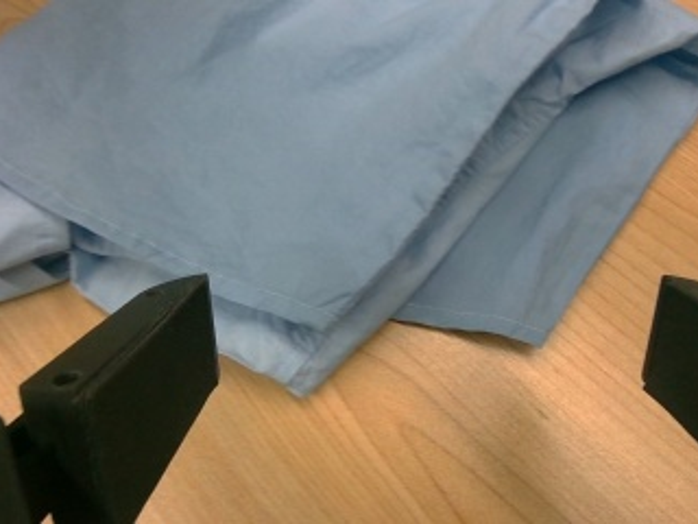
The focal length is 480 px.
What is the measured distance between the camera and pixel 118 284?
176mm

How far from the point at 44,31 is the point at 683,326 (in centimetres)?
22.3

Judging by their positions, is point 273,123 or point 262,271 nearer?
point 262,271

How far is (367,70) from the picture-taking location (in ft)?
0.567

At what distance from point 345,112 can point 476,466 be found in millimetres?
126

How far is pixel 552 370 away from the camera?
150 mm

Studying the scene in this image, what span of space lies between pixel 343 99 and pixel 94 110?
90mm

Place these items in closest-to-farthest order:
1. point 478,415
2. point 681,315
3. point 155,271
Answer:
point 681,315 → point 478,415 → point 155,271

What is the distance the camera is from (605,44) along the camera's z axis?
0.585ft

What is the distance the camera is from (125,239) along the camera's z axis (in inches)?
6.18

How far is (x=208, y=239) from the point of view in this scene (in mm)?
158

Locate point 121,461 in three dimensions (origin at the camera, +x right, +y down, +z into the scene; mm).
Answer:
(-30, 27, 66)

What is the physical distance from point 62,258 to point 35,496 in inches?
5.54

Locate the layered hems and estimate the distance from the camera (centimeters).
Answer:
(323, 317), 13.4 centimeters

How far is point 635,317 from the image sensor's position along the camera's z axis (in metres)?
0.152

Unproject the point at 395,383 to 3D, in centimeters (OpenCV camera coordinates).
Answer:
(1.6, 4.0, 15.5)

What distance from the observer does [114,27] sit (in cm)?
18.9

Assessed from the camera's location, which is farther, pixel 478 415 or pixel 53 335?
pixel 53 335
